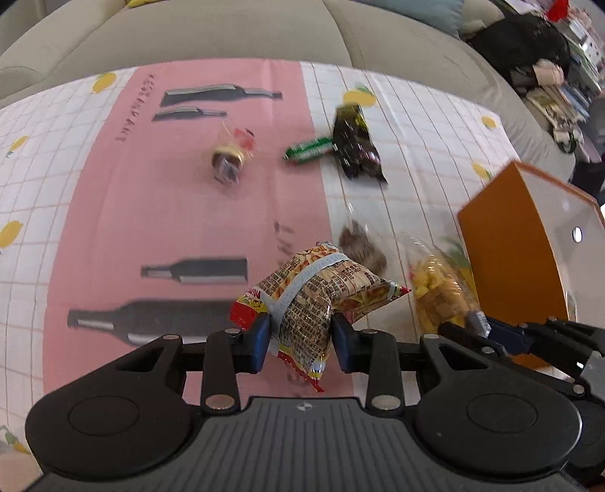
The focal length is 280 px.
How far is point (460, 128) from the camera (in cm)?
42.1
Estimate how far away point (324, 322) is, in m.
0.130
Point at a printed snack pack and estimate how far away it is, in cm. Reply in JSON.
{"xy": [313, 295], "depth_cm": 13.7}
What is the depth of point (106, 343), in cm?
18.9
